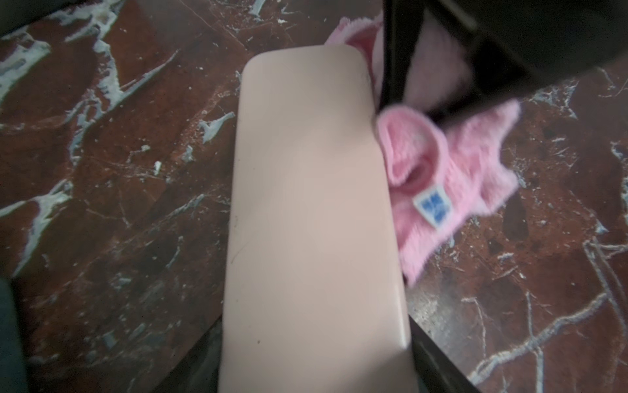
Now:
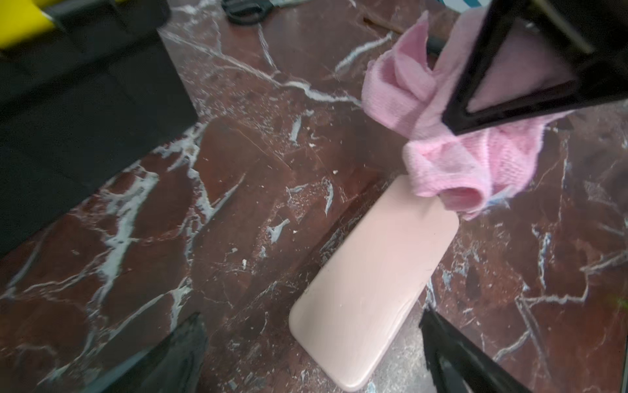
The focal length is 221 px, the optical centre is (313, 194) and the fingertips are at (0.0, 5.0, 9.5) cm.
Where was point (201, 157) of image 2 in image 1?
[118, 27]
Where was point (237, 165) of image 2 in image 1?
[167, 40]
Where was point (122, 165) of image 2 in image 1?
[3, 31]
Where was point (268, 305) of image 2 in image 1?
[185, 227]
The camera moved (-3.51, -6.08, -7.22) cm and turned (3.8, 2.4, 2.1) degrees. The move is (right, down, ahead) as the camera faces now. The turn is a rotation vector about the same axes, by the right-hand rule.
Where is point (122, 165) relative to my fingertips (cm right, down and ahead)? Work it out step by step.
Same point in image 1: (3, 31)
Lens distortion: small, but non-square pixels can throw off triangulation
Depth by eye ≈ 21.2 cm
Right of the camera ≈ -18.4 cm
Down from the camera ≈ -2.6 cm
From the fingertips = (right, down, depth) - fingertips = (-18.4, -2.6, 21.2) - (0.0, 5.0, 9.5) = (-18.4, -7.6, 11.7) cm
Between the fingers? no
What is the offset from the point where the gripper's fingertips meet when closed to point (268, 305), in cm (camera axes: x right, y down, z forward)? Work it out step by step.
Same point in image 1: (185, 227)
Lens distortion: small
With the camera's turn undone = (185, 227) rotated by (-3.8, -2.4, -2.1) degrees = (172, 248)
Shift in x = 172 - 268 = -96 px
Pixels from centre = 172 - 313 = -141 px
Depth = (focal length · move right - pixels from centre · move ahead) / shift = (221 · (-3.51) - (-141) · (-7.22)) / (-96) = (-775.71 - 1018.02) / (-96) = -1793.73 / (-96) = 18.7 cm
Right of the camera ≈ -3.8 cm
Down from the camera ≈ 8.8 cm
From the fingertips = (right, down, depth) - fingertips = (-3.8, 8.8, 18.7) - (0.0, 5.0, 9.5) = (-3.8, 3.8, 9.2) cm
Between the fingers? no
